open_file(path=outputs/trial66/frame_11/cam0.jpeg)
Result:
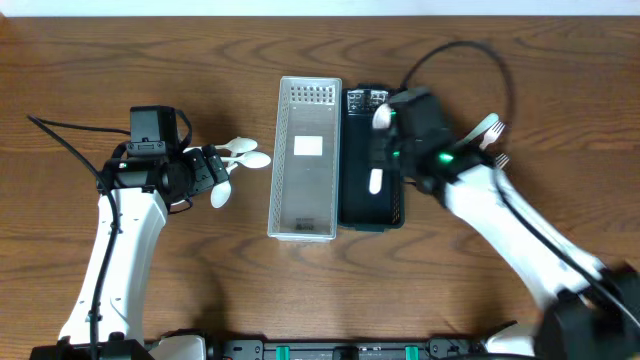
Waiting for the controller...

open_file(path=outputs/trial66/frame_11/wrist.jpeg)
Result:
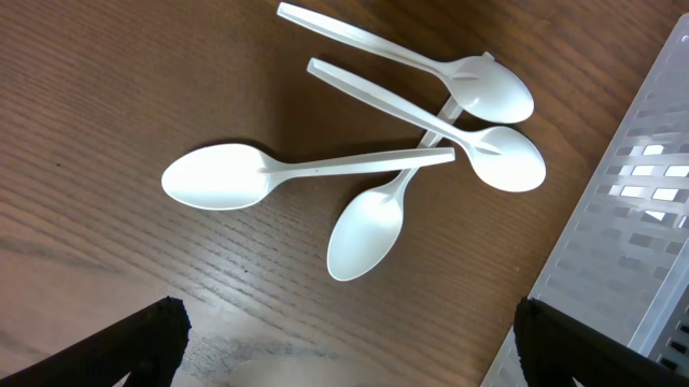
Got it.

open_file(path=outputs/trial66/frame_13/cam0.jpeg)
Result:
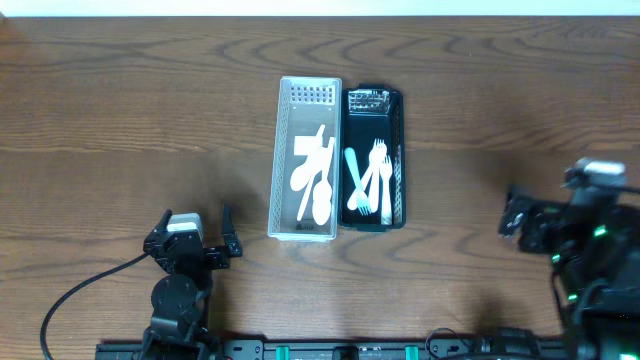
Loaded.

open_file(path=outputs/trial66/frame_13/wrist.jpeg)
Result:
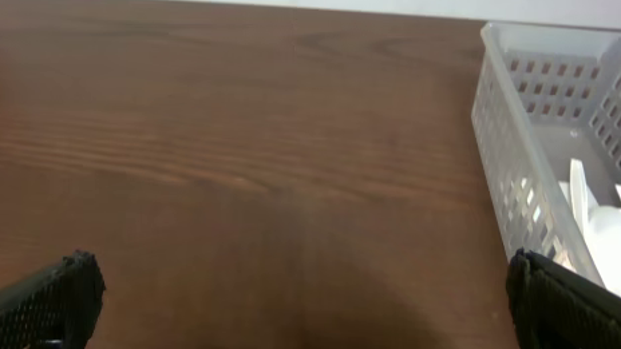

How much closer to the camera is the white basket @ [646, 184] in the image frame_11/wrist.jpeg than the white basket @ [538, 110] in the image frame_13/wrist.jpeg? 20.1 cm
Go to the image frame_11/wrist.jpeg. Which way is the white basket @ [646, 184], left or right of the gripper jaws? right
